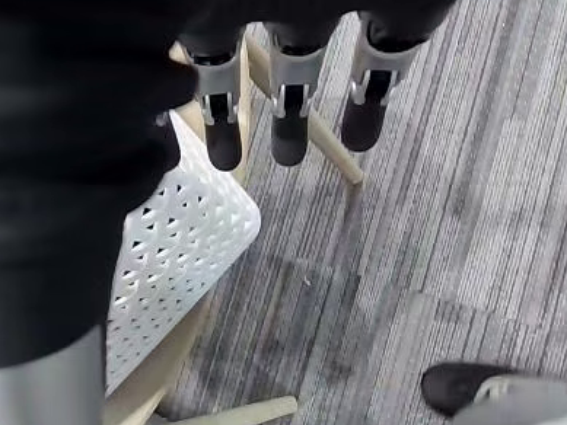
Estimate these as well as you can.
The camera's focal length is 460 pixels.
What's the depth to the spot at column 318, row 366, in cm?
About 59.2 centimetres.
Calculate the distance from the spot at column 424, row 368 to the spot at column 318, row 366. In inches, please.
Around 4.8 inches.
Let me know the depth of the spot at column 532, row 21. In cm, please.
I'd say 60.6 centimetres.
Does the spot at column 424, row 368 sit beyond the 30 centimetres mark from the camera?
yep
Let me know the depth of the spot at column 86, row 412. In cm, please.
Close to 6.9 centimetres.
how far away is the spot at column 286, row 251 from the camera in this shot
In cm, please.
About 63.2 centimetres.
